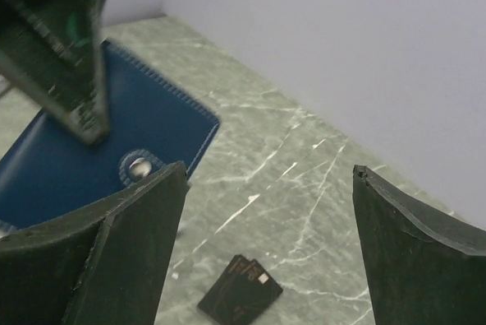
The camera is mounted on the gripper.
> Tell the distance of the fingers tips to the black card at (246, 290).
~322mm
